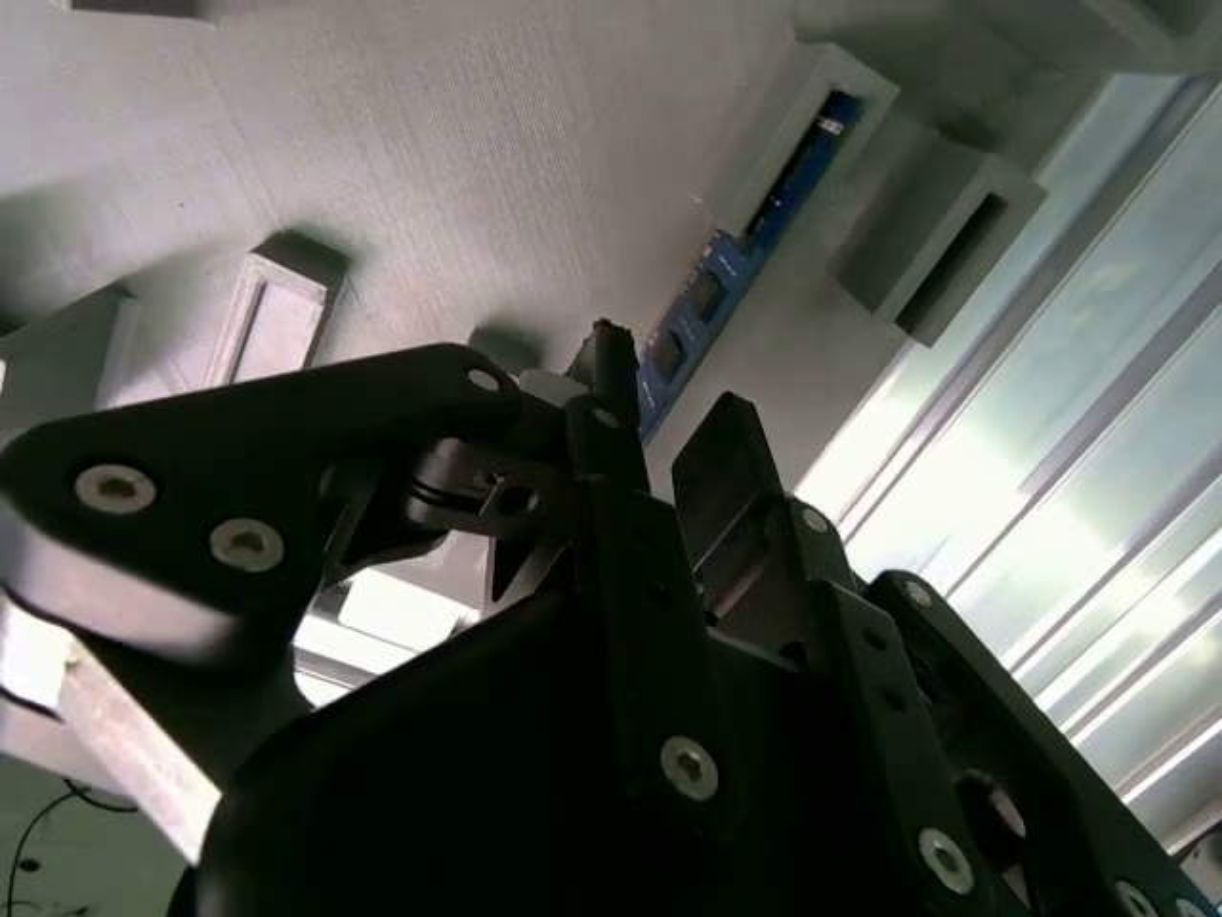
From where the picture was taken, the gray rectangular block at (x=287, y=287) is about 6.1 inches away.
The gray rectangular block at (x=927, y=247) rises 1.0 inches from the table.
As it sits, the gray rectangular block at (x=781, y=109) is 1.0 inches tall.
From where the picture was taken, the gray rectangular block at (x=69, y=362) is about 6.1 inches away.
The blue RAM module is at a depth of 5.8 inches.
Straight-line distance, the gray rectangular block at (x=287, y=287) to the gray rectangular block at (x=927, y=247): 5.0 inches.
